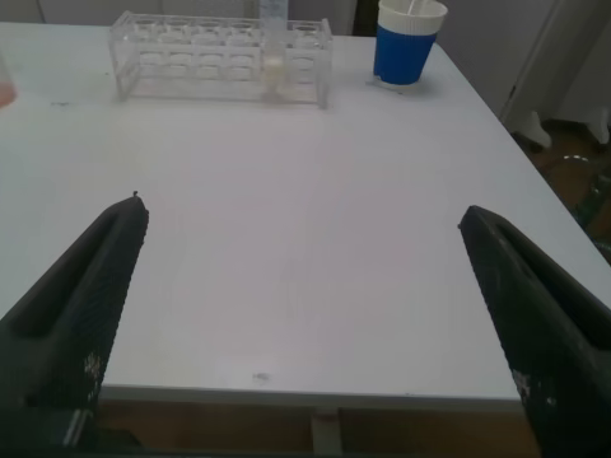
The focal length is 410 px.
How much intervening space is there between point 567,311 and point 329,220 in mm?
255

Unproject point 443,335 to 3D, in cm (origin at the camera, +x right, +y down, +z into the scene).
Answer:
(8.8, 6.8, 27.1)

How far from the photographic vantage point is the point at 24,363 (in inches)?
2.58

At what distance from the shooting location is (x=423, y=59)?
1.666ft

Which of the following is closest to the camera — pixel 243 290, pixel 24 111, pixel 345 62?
pixel 243 290

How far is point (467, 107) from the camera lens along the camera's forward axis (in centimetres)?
50.7

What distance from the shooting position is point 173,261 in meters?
0.293

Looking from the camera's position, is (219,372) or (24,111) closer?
(219,372)

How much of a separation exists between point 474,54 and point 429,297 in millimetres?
1501

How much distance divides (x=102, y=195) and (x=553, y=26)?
1622 mm

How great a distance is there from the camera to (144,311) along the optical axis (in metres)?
0.261

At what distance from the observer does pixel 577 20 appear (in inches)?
59.68

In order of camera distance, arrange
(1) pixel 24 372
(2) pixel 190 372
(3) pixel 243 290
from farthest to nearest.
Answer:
(3) pixel 243 290 > (2) pixel 190 372 > (1) pixel 24 372

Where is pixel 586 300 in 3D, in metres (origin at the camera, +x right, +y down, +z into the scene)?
(0.056, 0.014, 0.087)

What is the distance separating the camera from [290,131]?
434 millimetres

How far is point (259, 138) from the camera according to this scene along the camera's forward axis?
1.382 feet

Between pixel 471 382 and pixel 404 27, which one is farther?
pixel 404 27

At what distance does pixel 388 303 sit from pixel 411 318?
18 millimetres

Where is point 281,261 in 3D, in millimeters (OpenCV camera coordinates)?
(-18, 24, 304)

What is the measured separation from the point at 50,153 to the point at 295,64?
0.912ft

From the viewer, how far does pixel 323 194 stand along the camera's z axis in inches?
14.37

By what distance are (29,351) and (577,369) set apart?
0.097 meters
